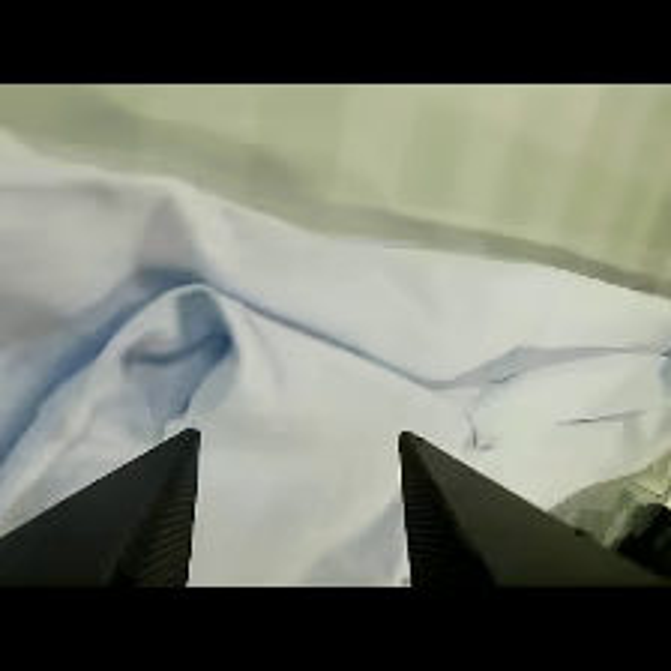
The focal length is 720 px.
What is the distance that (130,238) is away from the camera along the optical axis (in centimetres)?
20.0

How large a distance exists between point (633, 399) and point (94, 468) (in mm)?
501

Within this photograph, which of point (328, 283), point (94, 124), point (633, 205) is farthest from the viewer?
point (633, 205)

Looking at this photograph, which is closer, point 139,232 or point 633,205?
point 139,232

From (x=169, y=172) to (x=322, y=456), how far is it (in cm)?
14.6

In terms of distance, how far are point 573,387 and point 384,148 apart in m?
0.286

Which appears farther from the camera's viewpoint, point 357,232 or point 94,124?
point 357,232

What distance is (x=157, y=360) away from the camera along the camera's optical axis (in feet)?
0.727

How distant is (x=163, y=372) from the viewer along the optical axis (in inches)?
8.86

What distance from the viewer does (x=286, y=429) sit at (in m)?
0.278

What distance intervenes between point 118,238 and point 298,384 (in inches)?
3.99

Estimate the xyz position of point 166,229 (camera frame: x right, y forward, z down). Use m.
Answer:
(-0.042, 0.207, -0.034)

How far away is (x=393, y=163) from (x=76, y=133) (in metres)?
0.131

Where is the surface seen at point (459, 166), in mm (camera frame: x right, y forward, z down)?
(63, 307, -77)

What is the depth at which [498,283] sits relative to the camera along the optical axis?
0.365 meters

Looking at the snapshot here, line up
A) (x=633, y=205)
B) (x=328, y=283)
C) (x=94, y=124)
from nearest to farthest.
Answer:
1. (x=94, y=124)
2. (x=328, y=283)
3. (x=633, y=205)

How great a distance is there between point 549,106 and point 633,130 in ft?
0.349

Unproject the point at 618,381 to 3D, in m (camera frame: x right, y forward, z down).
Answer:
(0.235, 0.553, 0.027)

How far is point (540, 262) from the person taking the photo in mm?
391

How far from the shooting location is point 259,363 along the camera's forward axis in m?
0.252

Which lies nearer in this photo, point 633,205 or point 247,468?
point 247,468

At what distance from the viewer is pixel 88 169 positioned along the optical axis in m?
0.185

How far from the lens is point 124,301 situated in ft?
0.677
